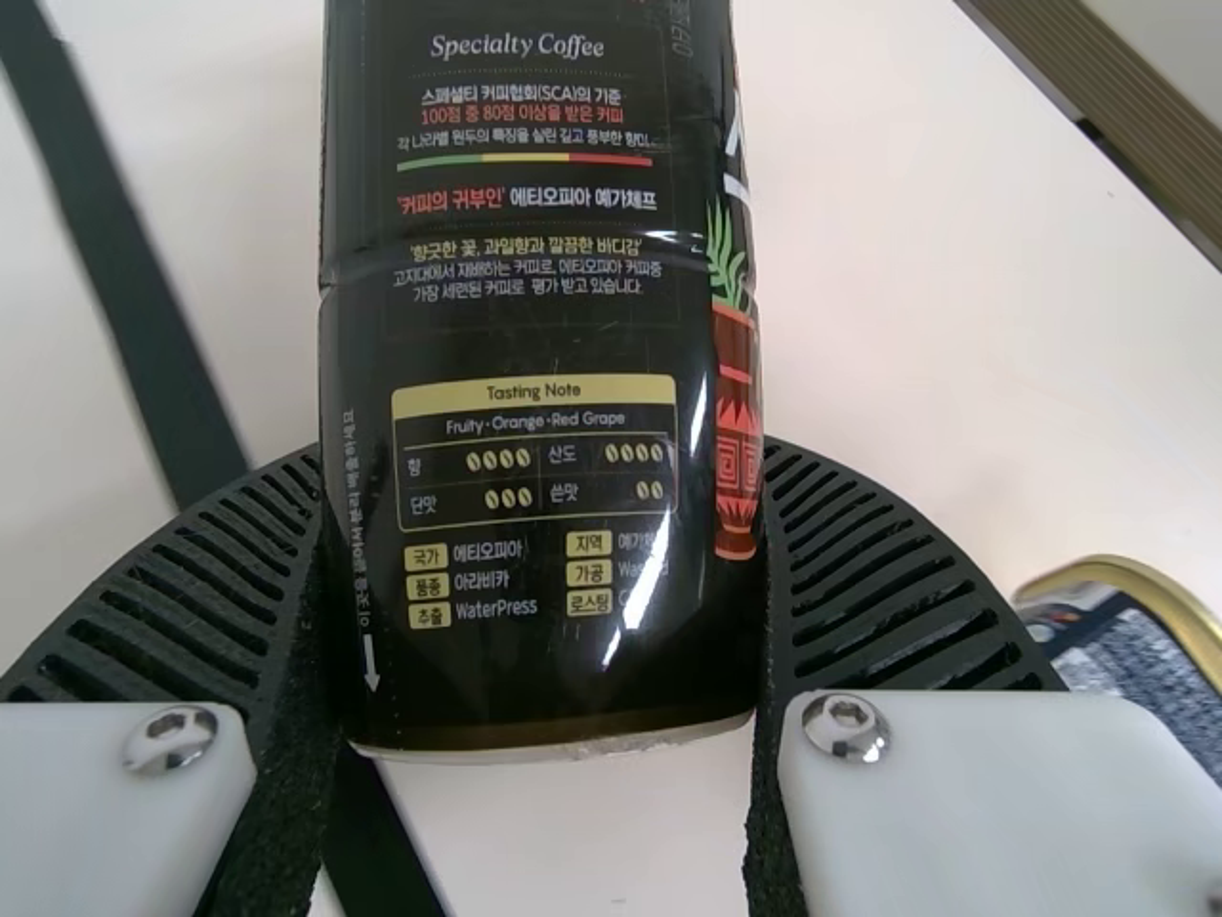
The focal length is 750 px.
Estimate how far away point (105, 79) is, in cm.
23.0
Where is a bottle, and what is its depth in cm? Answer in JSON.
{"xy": [514, 344], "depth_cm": 8.6}
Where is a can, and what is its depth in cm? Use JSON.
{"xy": [1129, 631], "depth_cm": 14.1}
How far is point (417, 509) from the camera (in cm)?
8.5
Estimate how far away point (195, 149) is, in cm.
22.4
